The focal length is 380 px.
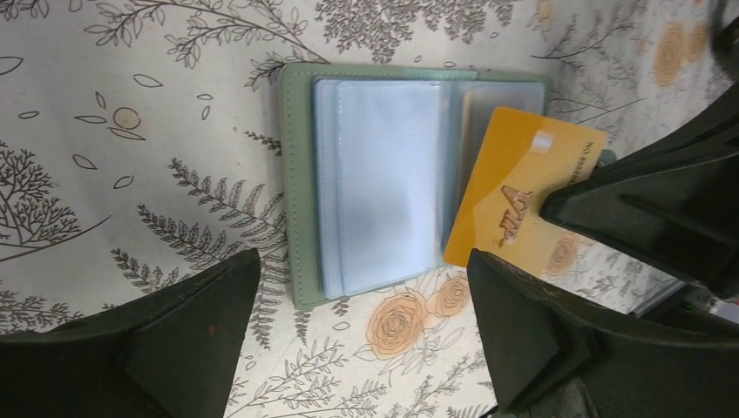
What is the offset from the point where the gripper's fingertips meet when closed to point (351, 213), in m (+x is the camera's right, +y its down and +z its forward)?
(-0.006, -0.018, 0.014)

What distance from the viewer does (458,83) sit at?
0.574 ft

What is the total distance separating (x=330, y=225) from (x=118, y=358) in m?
0.101

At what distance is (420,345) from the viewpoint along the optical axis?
22.3 centimetres

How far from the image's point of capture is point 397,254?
0.181 metres

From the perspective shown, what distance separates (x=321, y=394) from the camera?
0.194 metres

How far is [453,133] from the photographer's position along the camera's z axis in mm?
180

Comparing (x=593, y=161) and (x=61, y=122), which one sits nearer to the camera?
(x=61, y=122)

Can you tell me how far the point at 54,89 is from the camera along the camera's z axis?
0.367 feet

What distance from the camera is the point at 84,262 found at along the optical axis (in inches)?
4.99

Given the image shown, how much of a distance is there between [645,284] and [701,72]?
7.74 inches

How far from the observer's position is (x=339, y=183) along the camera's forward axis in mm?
156

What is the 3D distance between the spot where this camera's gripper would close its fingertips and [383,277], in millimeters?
34

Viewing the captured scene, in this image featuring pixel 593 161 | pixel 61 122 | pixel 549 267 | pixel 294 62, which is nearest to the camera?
pixel 61 122

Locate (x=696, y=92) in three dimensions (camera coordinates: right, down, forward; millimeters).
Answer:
(281, -104, 320)

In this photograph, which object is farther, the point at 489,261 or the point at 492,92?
the point at 492,92

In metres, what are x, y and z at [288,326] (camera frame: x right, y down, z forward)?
(-0.038, 0.053, 0.174)

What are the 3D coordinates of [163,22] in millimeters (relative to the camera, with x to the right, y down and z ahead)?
(-68, -62, 121)

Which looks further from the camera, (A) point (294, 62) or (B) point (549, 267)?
(B) point (549, 267)

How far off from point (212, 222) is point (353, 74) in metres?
0.084

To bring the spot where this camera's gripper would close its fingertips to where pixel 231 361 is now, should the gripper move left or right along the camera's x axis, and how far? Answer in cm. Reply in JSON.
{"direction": "left", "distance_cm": 4.2}

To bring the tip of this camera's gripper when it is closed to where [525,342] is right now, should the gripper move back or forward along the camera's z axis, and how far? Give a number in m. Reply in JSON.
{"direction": "back", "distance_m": 0.052}

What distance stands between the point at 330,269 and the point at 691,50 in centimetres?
34.1

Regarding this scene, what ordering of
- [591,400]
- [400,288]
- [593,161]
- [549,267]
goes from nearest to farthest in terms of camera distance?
[591,400] → [593,161] → [400,288] → [549,267]

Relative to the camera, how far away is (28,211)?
4.56 inches

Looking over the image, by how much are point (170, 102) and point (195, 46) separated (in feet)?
0.069

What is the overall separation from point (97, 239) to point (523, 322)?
138 millimetres
